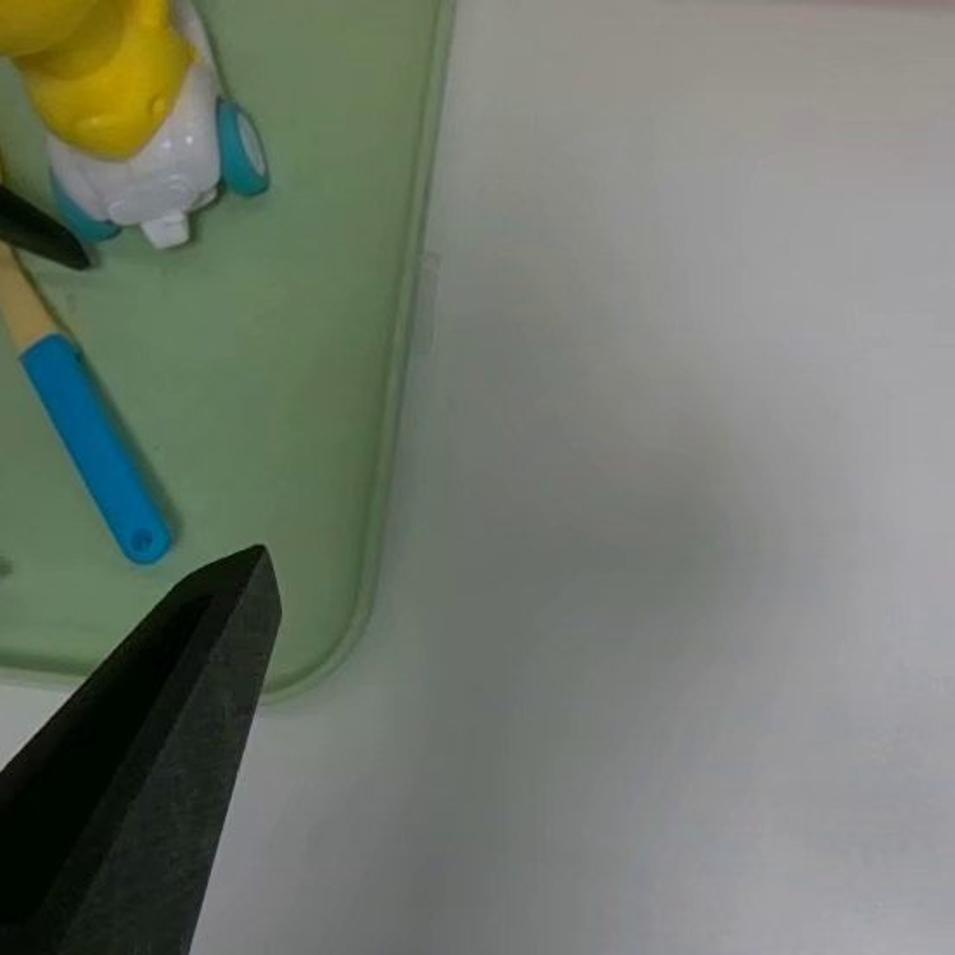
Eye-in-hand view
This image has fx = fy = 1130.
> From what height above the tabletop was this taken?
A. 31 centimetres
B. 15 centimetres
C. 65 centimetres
A
